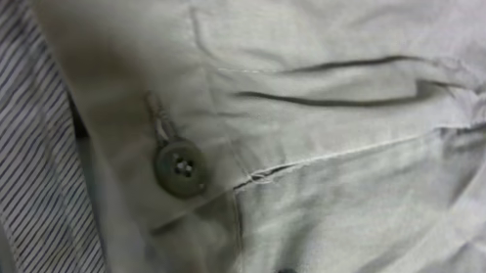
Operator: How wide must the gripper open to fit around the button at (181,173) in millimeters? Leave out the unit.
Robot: 15
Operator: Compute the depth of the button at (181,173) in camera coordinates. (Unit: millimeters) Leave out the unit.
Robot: 92
